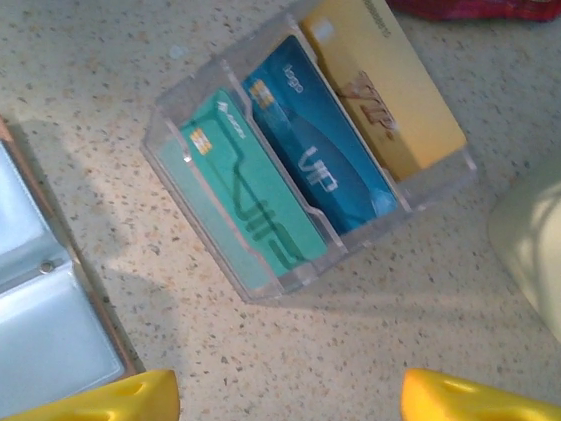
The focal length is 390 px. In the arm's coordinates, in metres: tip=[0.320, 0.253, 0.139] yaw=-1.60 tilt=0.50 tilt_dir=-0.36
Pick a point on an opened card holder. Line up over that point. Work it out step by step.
Opened card holder: pixel (22, 301)
Going straight down, the gripper lands at: (248, 309)
Offset right in the image ≈ -0.111 m
Offset up in the image ≈ 0.009 m
Image right, in the arm's axes = (cos(yaw), sin(yaw)) = (cos(-1.60), sin(-1.60)) = (-0.029, -1.000)
Image up, in the arm's axes = (-sin(yaw), cos(yaw)) = (1.000, -0.029)
Move = offset right · image right + offset up · image up = -0.111 · (-0.029, -1.000) + 0.009 · (1.000, -0.029) = (0.012, 0.111) m
Target = tip + move = (0.320, 0.253) + (0.012, 0.111) = (0.332, 0.364) m
Distance to move = √(0.012² + 0.111²) = 0.112 m
Lined up to begin with (within 0.02 m)? 0.112 ≥ 0.02, so no
